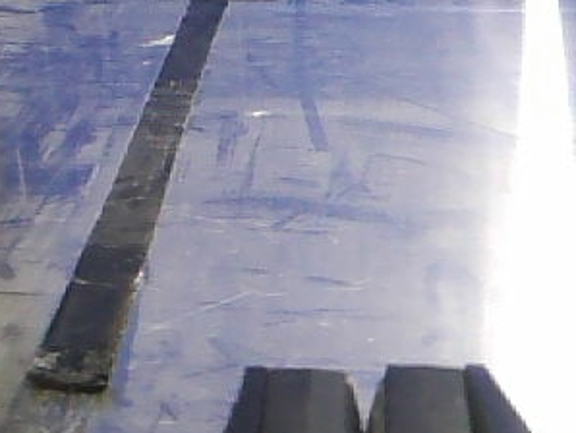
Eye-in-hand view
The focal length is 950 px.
- greater camera distance (the spot at pixel (182, 256), the spot at pixel (99, 381)): spot at pixel (182, 256)
- camera depth of the spot at pixel (89, 182) (metres): 0.302
- the spot at pixel (144, 153) z distance from camera (metres): 0.316
- the spot at pixel (99, 381) ↔ the spot at pixel (265, 337) distance (metres): 0.041
- farther target (the spot at pixel (393, 202), the spot at pixel (265, 337)): spot at pixel (393, 202)
- lens-to-spot at pixel (530, 236) distance (metres): 0.268
- Euclidean the spot at pixel (144, 153)–the spot at pixel (393, 202) (metres): 0.086
- 3D distance between the spot at pixel (530, 236) and the spot at pixel (89, 182) (metres): 0.136
